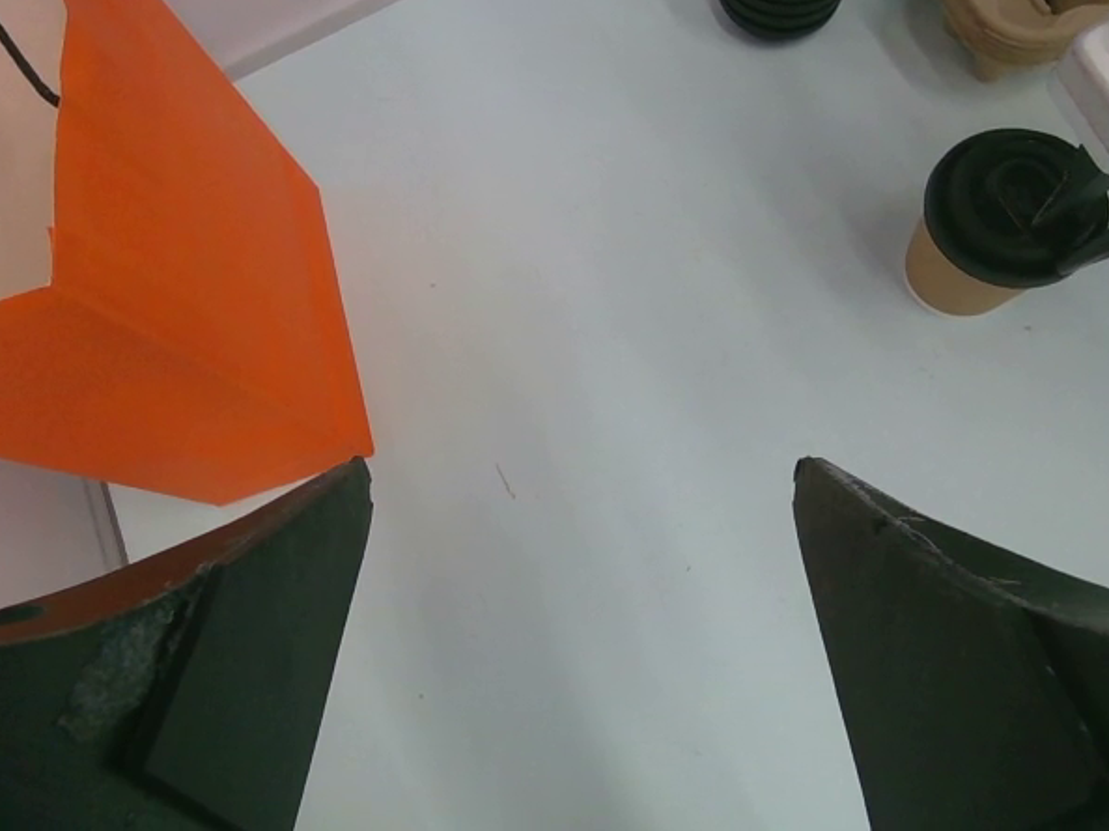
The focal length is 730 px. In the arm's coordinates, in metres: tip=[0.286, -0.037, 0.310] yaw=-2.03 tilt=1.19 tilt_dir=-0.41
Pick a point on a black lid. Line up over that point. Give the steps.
Black lid: pixel (997, 178)
Going straight down, the gripper lands at: (648, 569)
Offset right in the image ~ 0.189 m
Offset up in the image ~ 0.184 m
Image right, in the arm's axes = (cos(yaw), sin(yaw)) = (cos(-2.03), sin(-2.03)) = (-0.443, -0.896)
Image up, in the arm's axes = (-sin(yaw), cos(yaw)) = (0.896, -0.443)
Move = offset right * image right + offset up * image up = 0.189 * (-0.443, -0.896) + 0.184 * (0.896, -0.443) = (0.081, -0.251) m
Goal = tip + move = (0.286, -0.037) + (0.081, -0.251) = (0.367, -0.288) m
Distance to move = sqrt(0.081**2 + (-0.251)**2) = 0.264 m
Lined up before moving (within 0.02 m)? 0.264 >= 0.02, so no
